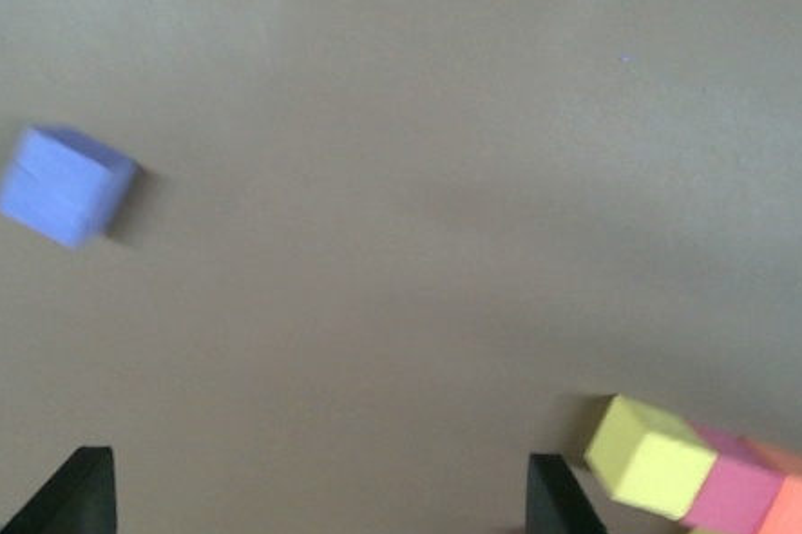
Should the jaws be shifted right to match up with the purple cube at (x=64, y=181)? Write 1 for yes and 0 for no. 0
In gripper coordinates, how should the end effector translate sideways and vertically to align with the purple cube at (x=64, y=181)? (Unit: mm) left 194, then up 64
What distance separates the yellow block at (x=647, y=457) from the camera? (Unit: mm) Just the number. 511
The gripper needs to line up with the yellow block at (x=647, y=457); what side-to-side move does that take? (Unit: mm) right 216
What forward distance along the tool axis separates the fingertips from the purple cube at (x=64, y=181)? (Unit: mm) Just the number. 314
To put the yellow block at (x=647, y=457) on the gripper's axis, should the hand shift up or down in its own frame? down
